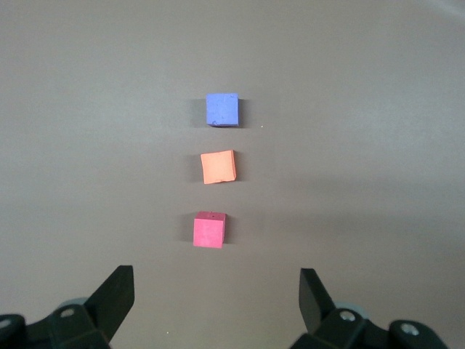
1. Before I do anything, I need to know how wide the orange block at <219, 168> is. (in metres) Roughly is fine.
0.07 m
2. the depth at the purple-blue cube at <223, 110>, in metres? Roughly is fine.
0.55 m
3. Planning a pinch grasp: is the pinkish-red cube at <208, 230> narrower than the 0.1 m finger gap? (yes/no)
yes
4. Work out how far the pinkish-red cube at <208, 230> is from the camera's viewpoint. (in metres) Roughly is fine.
0.58 m
